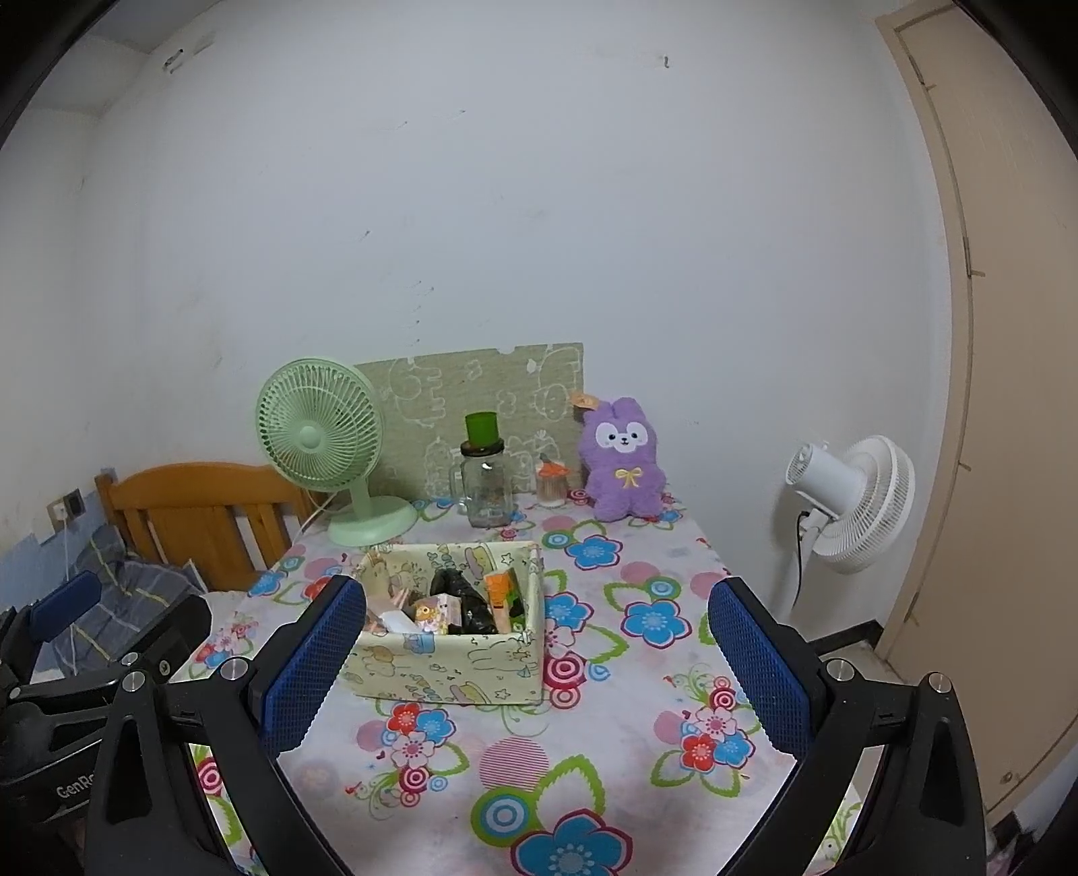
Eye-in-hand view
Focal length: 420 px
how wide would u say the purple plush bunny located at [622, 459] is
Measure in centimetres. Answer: 12.4
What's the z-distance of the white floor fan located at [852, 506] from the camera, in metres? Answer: 0.619
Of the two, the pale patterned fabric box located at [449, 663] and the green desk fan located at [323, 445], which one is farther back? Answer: green desk fan
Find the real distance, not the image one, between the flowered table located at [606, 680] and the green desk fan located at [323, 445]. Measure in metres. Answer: 0.481
